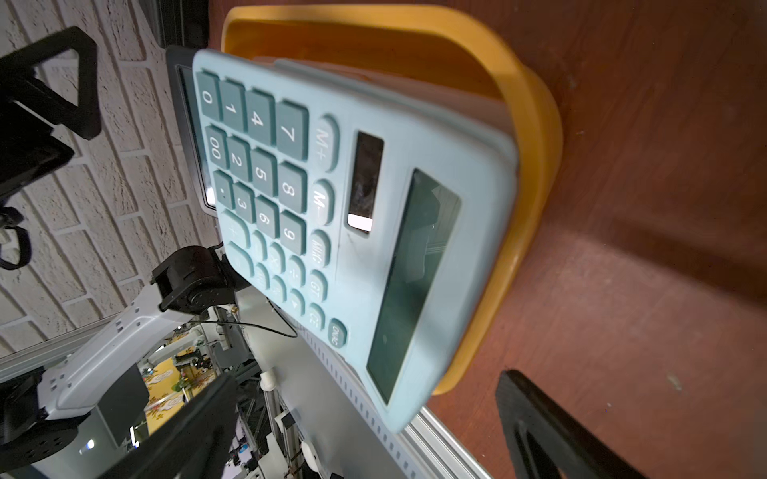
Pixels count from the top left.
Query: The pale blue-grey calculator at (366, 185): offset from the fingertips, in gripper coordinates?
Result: 0.2 cm left; 6.2 cm up; 2.4 cm forward
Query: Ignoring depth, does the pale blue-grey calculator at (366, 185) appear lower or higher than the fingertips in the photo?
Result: Higher
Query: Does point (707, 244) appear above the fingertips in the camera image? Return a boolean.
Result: True
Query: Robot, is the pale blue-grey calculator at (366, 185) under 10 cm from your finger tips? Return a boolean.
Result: True
